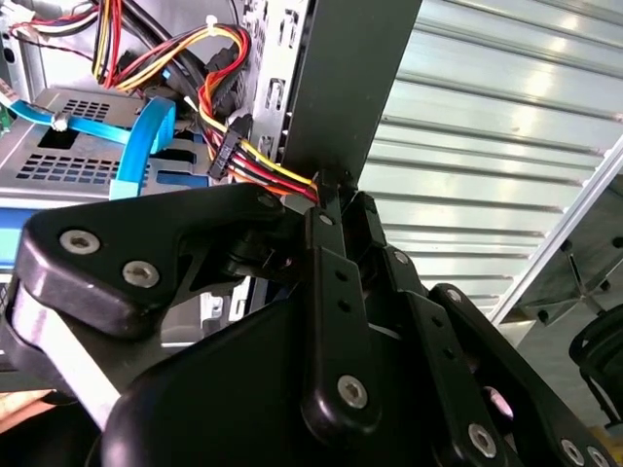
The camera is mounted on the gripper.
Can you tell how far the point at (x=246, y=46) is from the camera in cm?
18.4
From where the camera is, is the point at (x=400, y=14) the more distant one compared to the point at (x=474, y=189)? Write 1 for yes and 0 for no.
0
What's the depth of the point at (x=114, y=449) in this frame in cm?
5.0
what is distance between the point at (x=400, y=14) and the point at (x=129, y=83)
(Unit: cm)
16.2
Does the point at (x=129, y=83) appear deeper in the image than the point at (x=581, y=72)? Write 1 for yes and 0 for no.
0
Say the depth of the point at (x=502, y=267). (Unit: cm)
53.4
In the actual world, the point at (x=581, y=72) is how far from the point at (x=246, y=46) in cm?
33.9
